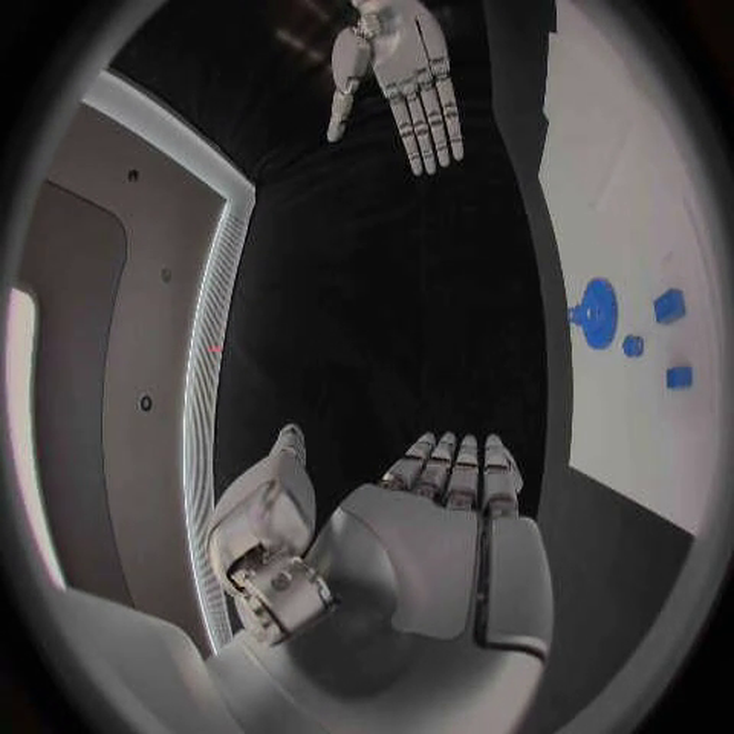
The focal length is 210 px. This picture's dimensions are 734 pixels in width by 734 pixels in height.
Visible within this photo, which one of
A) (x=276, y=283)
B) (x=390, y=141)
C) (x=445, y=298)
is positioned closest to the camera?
(x=445, y=298)

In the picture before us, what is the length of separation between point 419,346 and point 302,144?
4.686ft

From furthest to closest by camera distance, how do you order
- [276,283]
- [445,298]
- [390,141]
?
[276,283] > [390,141] > [445,298]

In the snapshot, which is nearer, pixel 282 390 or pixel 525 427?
pixel 525 427

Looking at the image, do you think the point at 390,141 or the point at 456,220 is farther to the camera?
the point at 390,141

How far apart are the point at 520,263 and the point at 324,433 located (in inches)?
33.35

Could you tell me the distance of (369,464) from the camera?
67.5 centimetres

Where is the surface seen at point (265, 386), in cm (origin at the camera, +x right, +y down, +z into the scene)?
(-53.4, 8.0, 98.6)

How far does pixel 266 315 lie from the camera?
41.53 inches

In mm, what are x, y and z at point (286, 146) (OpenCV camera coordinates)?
(-614, -1303, 1138)

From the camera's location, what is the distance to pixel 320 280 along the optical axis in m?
0.894

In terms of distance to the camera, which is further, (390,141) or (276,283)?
(276,283)

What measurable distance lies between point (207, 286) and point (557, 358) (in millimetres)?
1816

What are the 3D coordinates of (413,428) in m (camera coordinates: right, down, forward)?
(0.139, 0.159, 0.643)

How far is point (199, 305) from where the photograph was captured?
3.692 feet

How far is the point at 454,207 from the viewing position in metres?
0.647

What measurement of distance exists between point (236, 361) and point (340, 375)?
82.4cm

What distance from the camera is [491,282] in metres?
0.575

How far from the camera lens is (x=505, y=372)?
52.3cm

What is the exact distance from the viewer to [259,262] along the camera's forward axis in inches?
46.73

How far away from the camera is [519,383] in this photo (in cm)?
49.4

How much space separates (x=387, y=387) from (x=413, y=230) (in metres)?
0.480

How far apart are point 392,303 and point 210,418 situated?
1361mm
